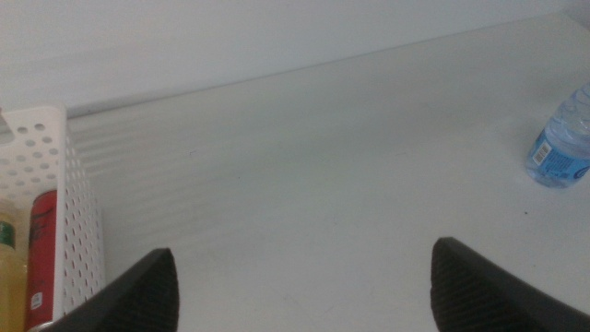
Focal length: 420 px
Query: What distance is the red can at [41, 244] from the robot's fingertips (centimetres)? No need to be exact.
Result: Approx. 36 centimeters
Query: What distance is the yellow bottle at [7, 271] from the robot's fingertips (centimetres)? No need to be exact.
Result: Approx. 35 centimeters
